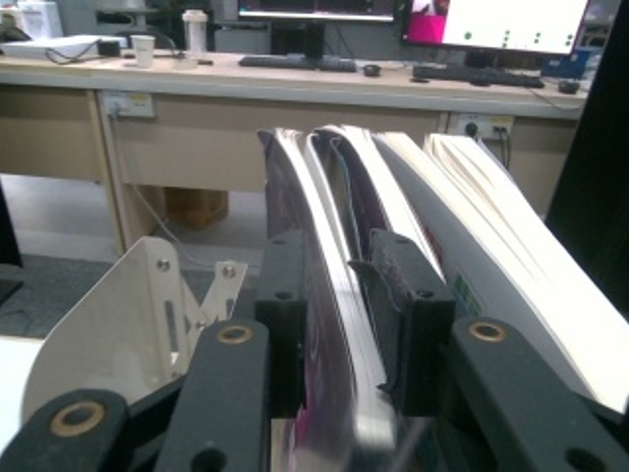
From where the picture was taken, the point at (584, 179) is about 1.19 metres away.
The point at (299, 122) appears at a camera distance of 1.43 metres.
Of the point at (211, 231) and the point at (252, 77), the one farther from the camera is the point at (211, 231).
